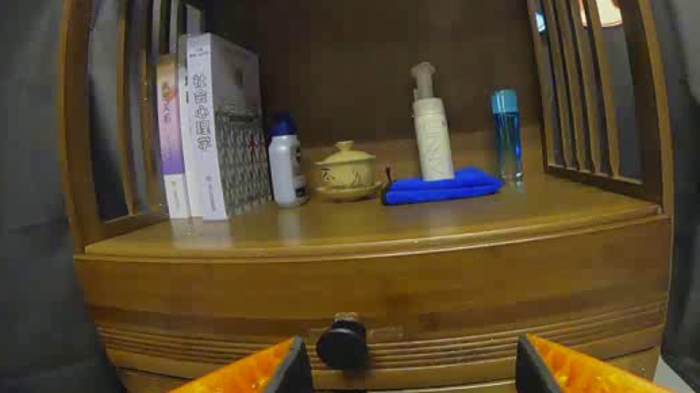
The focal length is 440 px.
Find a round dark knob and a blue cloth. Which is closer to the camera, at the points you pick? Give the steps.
Round dark knob: pixel (339, 346), depth: about 29.9 cm
Blue cloth: pixel (472, 184), depth: about 51.1 cm
Depths: 29.9 < 51.1
Closer: round dark knob
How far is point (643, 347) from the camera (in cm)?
32.2
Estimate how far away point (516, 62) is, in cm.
66.9
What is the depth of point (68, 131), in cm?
32.4
